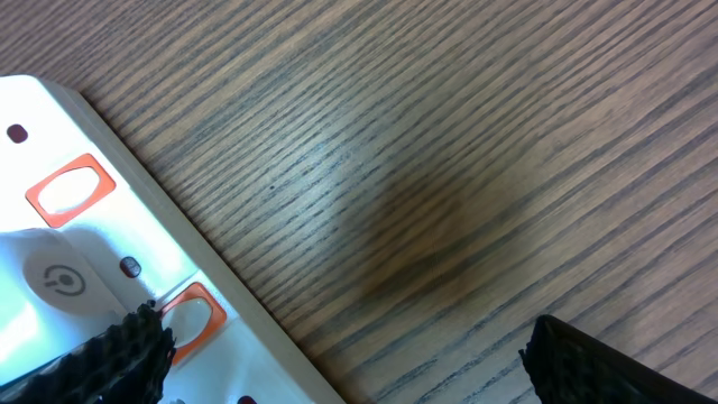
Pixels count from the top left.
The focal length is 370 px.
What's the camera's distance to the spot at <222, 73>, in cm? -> It's 13.2cm away.
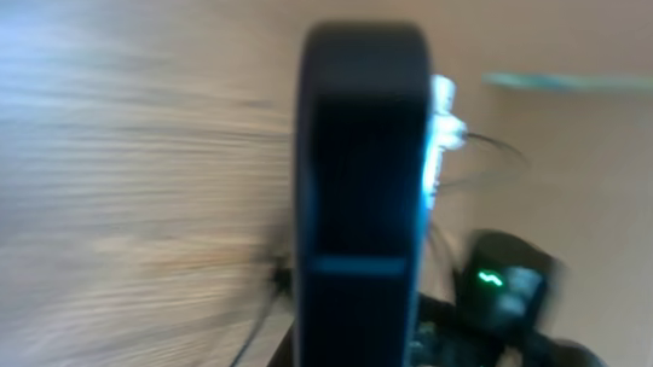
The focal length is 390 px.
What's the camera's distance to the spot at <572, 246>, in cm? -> It's 85.7cm away.
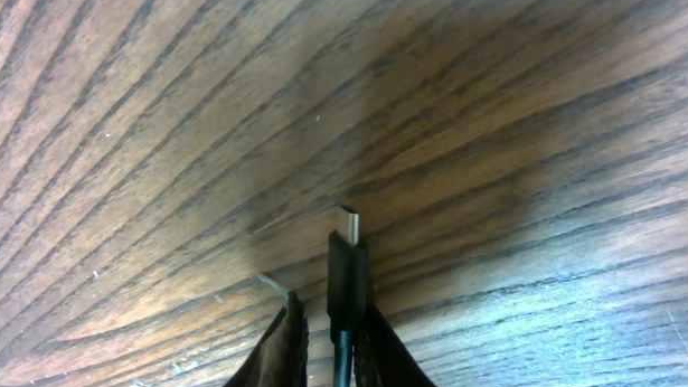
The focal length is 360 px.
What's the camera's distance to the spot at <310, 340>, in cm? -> It's 10.5cm away.
